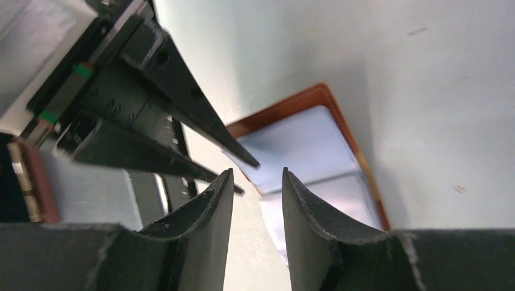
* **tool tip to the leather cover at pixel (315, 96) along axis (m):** 0.053
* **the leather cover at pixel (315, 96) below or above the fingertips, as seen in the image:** above
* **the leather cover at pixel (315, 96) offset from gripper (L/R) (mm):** right by 38
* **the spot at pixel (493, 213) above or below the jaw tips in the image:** below
